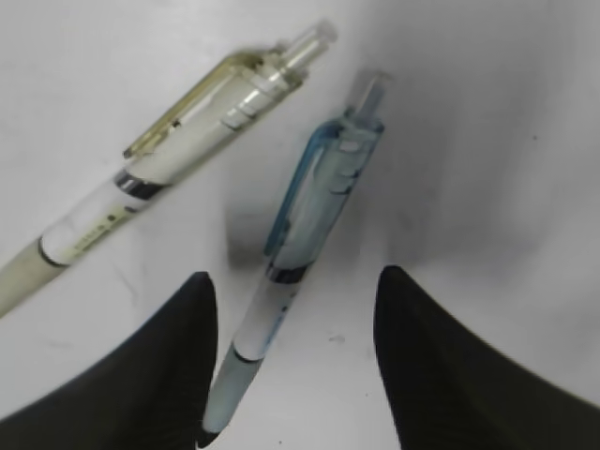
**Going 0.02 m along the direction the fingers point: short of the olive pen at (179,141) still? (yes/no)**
no

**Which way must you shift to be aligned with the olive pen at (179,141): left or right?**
left

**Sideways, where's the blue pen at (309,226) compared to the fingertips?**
0.004 m to the right

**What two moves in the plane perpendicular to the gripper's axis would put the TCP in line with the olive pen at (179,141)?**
0.028 m to the left; 0.042 m up

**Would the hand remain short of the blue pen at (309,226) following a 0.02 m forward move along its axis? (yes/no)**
no

